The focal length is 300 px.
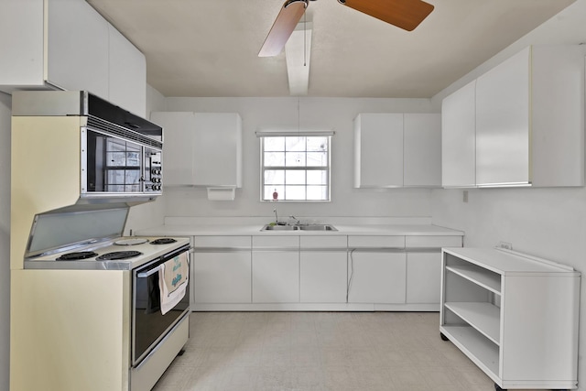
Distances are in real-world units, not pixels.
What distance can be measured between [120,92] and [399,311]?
10.9 feet

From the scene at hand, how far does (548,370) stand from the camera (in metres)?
1.88

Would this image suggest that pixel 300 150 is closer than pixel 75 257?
No

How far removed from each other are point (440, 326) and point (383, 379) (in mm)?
892

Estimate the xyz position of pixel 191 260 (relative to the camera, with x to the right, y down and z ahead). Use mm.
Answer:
(-1069, 687, 3141)

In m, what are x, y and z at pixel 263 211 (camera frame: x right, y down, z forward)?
(-0.39, 0.21, 3.86)

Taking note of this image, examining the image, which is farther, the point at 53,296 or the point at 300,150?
the point at 300,150

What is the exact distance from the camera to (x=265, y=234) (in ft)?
10.4

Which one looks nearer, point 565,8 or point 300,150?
point 565,8

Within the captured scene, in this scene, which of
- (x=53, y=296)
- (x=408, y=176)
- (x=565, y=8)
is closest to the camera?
(x=53, y=296)

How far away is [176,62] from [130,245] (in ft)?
5.71

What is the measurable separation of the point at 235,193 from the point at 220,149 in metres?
0.66

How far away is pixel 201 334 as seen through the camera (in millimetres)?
2719

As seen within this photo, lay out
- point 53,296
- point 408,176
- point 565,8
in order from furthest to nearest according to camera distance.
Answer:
point 408,176
point 565,8
point 53,296

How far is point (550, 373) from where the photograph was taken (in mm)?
1875

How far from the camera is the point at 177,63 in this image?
282cm

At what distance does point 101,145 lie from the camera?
168 centimetres

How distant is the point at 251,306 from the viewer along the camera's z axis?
126 inches

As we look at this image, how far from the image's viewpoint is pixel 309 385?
2.03m

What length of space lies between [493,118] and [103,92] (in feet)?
9.06

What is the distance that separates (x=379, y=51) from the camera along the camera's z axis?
2.58 meters

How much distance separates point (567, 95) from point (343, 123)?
2.30 m

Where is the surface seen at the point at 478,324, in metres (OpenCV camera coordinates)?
(1.40, 0.98, 2.25)
